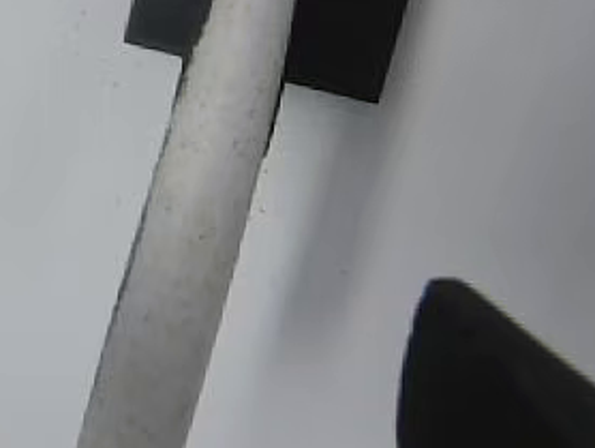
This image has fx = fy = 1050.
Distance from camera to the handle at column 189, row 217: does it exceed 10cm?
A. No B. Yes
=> B. Yes
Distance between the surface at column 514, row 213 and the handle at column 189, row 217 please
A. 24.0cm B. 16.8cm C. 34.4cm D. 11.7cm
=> B. 16.8cm
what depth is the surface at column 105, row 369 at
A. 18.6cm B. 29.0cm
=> A. 18.6cm
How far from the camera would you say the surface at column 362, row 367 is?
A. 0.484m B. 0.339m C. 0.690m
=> B. 0.339m
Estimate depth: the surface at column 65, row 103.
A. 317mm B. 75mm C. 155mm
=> A. 317mm
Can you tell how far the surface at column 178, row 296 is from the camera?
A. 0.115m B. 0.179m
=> B. 0.179m
